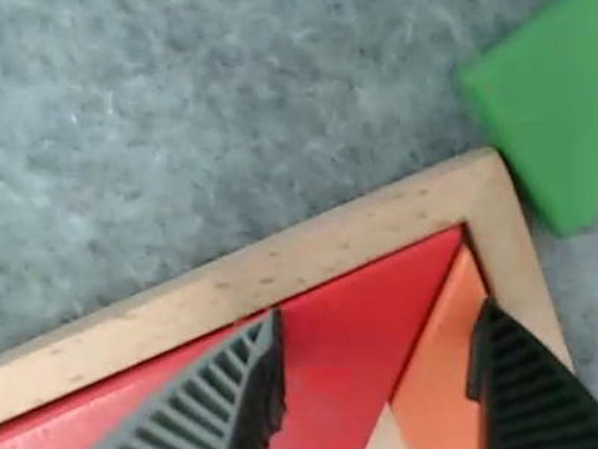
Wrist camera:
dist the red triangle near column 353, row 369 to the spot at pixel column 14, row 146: 2.8 in.
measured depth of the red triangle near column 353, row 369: 5.0 in.
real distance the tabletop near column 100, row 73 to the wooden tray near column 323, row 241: 1.8 in.
